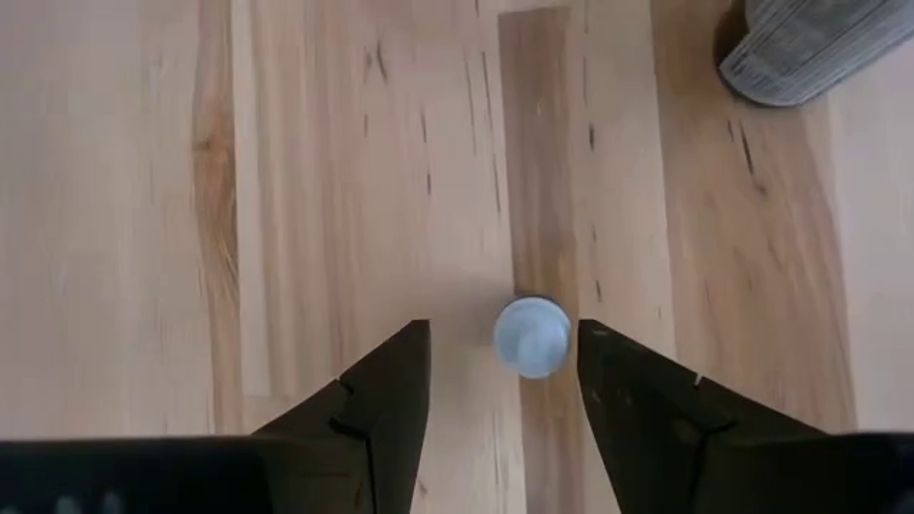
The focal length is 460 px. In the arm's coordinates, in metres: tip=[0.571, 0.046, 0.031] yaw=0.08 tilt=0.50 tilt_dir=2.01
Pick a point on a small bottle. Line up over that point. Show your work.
Small bottle: at (534, 323)
Going straight down, the gripper lands at: (512, 334)
Gap right in the image ≈ 0.006 m
Gap up in the image ≈ 0.003 m
Image right, in the arm's axes = (cos(yaw), sin(yaw)) = (cos(0.08), sin(0.08)) = (0.997, 0.080)
Image up, in the arm's axes = (-sin(yaw), cos(yaw)) = (-0.080, 0.997)
Move = gap right × image right + gap up × image up = 0.006 × (0.997, 0.080) + 0.003 × (-0.080, 0.997) = (0.006, 0.003) m
Goal = tip + move = (0.571, 0.046) + (0.006, 0.003) = (0.577, 0.049) m
Length of the move = √(0.006² + 0.003²) = 0.007 m
Already lined up (within 0.02 m)? 0.007 < 0.02, so yes
